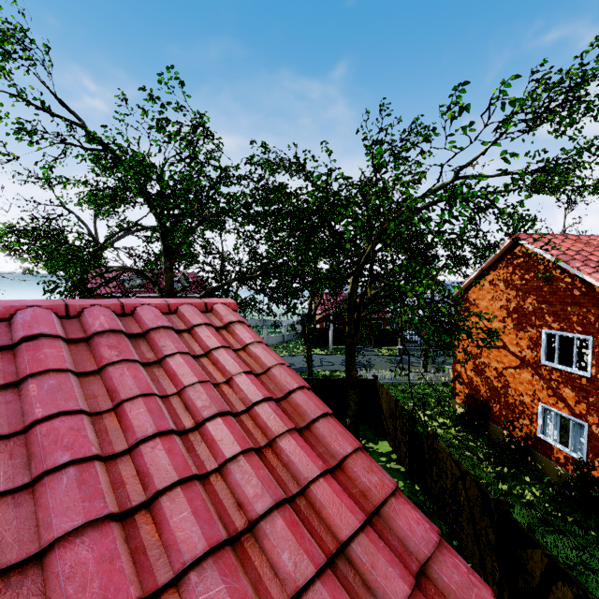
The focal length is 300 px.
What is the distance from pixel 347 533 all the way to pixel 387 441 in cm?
1374

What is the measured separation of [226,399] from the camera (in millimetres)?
3105

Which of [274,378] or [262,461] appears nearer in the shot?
[262,461]

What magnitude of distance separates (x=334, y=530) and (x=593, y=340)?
12480 mm

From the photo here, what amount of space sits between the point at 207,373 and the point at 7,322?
197 centimetres

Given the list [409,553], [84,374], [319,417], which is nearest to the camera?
[409,553]

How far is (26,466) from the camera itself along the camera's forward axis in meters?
1.93

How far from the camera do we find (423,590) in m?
2.30

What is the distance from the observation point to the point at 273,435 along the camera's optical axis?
2869mm

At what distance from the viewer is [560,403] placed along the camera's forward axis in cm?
1137

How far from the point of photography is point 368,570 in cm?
219

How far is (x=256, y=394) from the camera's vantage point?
3201 mm

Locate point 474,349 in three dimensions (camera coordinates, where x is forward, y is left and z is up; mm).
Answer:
(16562, -9705, -2769)

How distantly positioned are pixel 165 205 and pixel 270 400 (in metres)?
9.77

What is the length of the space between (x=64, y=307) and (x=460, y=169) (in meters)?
12.0

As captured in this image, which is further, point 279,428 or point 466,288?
point 466,288

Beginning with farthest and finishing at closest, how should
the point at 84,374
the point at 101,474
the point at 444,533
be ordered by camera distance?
the point at 444,533 → the point at 84,374 → the point at 101,474

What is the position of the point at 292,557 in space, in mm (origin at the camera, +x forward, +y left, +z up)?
(2031, 48, -1749)

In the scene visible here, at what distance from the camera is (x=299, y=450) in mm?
2812

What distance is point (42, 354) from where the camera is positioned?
264 cm

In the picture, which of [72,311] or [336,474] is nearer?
[336,474]

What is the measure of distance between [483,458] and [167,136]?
17.2m

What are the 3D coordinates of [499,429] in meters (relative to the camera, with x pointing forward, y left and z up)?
(14.56, -9.72, -6.30)
